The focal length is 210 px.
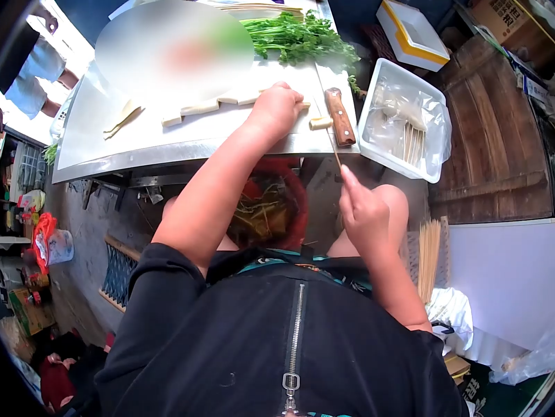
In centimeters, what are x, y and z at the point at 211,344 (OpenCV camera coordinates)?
(-6.7, 13.2, 17.1)

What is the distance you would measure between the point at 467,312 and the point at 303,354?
0.721 m

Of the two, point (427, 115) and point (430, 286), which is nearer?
point (427, 115)

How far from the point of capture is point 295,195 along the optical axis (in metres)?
0.607

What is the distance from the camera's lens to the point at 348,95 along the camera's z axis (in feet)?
1.182

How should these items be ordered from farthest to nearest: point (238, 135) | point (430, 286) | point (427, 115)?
point (430, 286), point (427, 115), point (238, 135)

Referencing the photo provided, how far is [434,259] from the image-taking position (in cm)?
59.9

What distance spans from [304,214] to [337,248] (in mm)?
138

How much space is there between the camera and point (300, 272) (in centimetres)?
30.5

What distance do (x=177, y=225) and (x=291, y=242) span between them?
401mm

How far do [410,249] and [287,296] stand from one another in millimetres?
551

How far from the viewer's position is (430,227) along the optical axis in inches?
23.97

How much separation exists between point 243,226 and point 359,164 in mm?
570

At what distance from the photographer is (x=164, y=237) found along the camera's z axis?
0.241m

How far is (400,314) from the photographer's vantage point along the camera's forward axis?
0.268m

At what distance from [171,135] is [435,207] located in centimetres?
107.5

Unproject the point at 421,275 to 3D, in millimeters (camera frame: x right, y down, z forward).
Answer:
(504, 246, 602)

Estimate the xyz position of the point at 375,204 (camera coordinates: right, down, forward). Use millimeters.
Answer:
(140, -5, 283)

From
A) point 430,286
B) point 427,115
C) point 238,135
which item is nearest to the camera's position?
point 238,135

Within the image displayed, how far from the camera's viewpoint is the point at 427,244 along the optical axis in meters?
0.604

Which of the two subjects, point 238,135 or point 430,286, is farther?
point 430,286

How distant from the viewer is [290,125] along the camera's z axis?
0.300 meters
